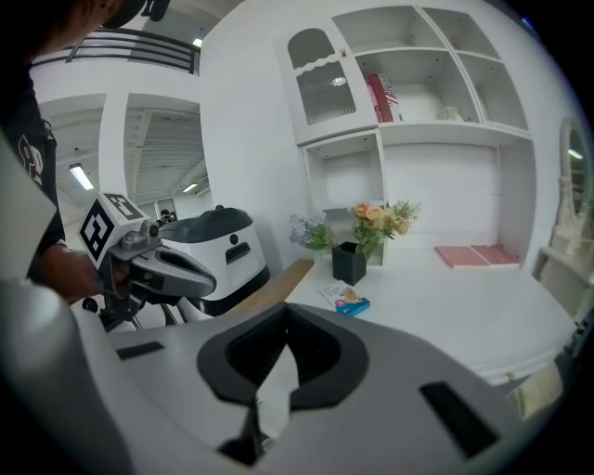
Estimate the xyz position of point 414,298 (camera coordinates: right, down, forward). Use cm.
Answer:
(35.1, 17.5, 30.6)

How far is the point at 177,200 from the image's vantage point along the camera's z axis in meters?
5.140

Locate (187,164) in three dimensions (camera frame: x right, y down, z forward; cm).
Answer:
(-280.9, -195.4, 299.3)

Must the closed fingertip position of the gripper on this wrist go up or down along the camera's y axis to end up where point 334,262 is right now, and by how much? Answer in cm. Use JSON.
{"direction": "down", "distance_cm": 3.4}

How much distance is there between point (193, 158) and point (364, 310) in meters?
4.178

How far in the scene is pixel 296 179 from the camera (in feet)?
2.582

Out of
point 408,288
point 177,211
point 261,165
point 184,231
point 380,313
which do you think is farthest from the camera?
point 177,211

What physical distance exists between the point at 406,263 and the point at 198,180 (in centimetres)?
553.8

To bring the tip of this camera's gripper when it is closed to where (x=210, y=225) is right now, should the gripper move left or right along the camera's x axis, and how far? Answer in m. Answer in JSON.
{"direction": "left", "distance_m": 0.371}

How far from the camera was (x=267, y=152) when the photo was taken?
2.715 feet

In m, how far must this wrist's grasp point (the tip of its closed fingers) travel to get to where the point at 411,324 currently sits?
0.356

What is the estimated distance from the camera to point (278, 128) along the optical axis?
0.733 m

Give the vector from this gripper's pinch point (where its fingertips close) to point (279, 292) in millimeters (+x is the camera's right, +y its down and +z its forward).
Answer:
(-46, 192, 487)

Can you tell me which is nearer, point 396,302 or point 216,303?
point 396,302

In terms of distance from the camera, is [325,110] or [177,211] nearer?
[325,110]

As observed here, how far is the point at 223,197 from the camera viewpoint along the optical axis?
3.943 ft

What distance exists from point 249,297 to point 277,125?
98.0 cm

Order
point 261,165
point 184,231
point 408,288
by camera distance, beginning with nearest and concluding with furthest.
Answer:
point 408,288 < point 184,231 < point 261,165

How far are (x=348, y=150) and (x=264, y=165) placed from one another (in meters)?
0.545

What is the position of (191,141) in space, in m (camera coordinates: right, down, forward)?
(-1.915, -1.839, 2.027)

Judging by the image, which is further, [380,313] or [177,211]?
[177,211]

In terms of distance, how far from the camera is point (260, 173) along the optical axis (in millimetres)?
910

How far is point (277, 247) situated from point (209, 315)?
62.4 centimetres

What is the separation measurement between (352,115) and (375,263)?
541mm

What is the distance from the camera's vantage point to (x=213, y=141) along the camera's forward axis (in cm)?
107.1

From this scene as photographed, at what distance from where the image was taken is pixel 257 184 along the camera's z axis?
94.8 centimetres

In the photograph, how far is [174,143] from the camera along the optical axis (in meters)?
1.849
